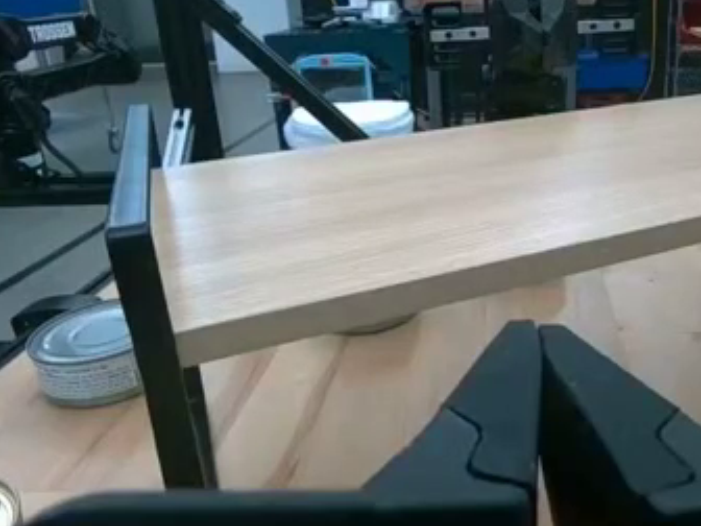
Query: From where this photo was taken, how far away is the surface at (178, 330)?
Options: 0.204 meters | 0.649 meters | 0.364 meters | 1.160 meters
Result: 0.204 meters
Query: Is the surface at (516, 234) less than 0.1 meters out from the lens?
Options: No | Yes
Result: No
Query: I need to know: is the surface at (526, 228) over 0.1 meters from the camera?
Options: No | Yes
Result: Yes
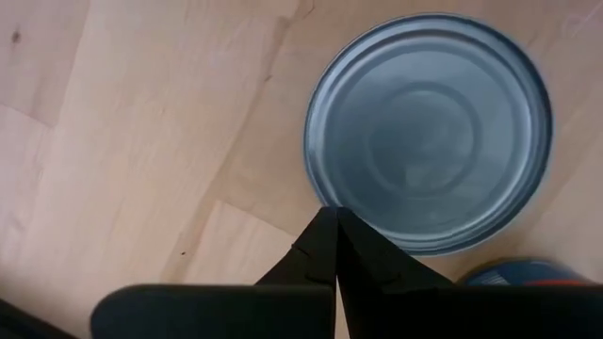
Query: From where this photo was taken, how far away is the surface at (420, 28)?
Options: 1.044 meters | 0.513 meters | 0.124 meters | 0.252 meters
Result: 0.124 meters
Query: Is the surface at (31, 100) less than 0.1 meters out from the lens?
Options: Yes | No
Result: No
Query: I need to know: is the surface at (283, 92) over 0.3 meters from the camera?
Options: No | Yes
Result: No
